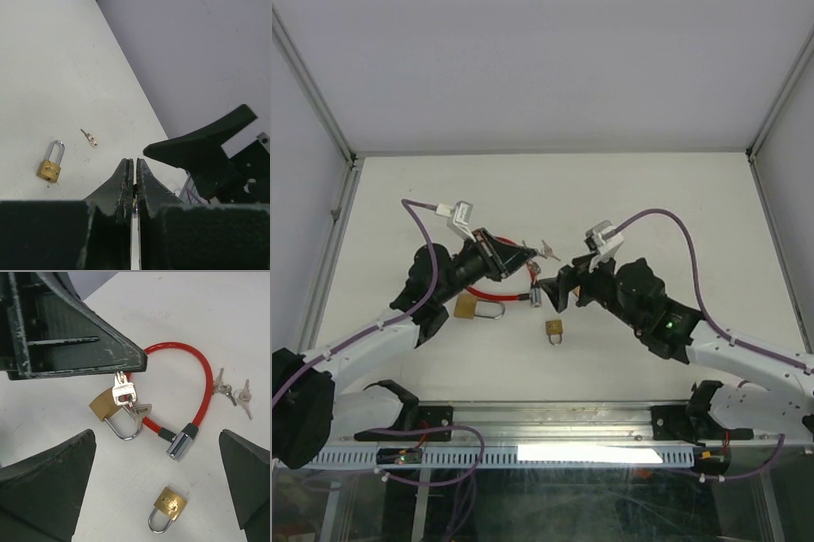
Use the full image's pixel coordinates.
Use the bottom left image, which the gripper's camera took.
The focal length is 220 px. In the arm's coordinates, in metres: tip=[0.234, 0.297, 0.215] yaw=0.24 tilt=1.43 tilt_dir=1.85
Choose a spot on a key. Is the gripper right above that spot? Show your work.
Key: pixel (124, 392)
Where the gripper would land: (189, 490)
Error right in the image ≈ -0.025 m
Error up in the image ≈ 0.033 m
Image right, in the arm's axes = (cos(yaw), sin(yaw)) = (cos(0.24), sin(0.24)) = (0.971, 0.238)
Image up, in the arm's axes = (-sin(yaw), cos(yaw)) = (-0.238, 0.971)
Move = error right × image right + error up × image up = -0.025 × (0.971, 0.238) + 0.033 × (-0.238, 0.971) = (-0.032, 0.026) m
Goal = tip + move = (0.234, 0.297) + (-0.032, 0.026) = (0.202, 0.323) m
Length of the move = √((-0.032)² + 0.026²) = 0.041 m
Lined up (within 0.02 m)? 0.041 ≥ 0.02, so no
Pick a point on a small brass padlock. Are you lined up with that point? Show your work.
Small brass padlock: pixel (170, 504)
Where the gripper would land: (189, 490)
Error right in the image ≈ -0.027 m
Error up in the image ≈ -0.020 m
Image right, in the arm's axes = (cos(yaw), sin(yaw)) = (cos(0.24), sin(0.24)) = (0.971, 0.238)
Image up, in the arm's axes = (-sin(yaw), cos(yaw)) = (-0.238, 0.971)
Move = error right × image right + error up × image up = -0.027 × (0.971, 0.238) + (-0.020) × (-0.238, 0.971) = (-0.021, -0.026) m
Goal = tip + move = (0.234, 0.297) + (-0.021, -0.026) = (0.213, 0.271) m
Length of the move = √((-0.021)² + (-0.026)²) = 0.033 m
Lined up (within 0.02 m)? 0.033 ≥ 0.02, so no
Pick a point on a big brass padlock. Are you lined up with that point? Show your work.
Big brass padlock: pixel (102, 407)
Where the gripper would land: (189, 490)
Error right in the image ≈ -0.149 m
Error up in the image ≈ 0.145 m
Image right, in the arm's axes = (cos(yaw), sin(yaw)) = (cos(0.24), sin(0.24)) = (0.971, 0.238)
Image up, in the arm's axes = (-sin(yaw), cos(yaw)) = (-0.238, 0.971)
Move = error right × image right + error up × image up = -0.149 × (0.971, 0.238) + 0.145 × (-0.238, 0.971) = (-0.179, 0.105) m
Goal = tip + move = (0.234, 0.297) + (-0.179, 0.105) = (0.055, 0.402) m
Length of the move = √((-0.179)² + 0.105²) = 0.208 m
Lined up (within 0.02 m)? 0.208 ≥ 0.02, so no
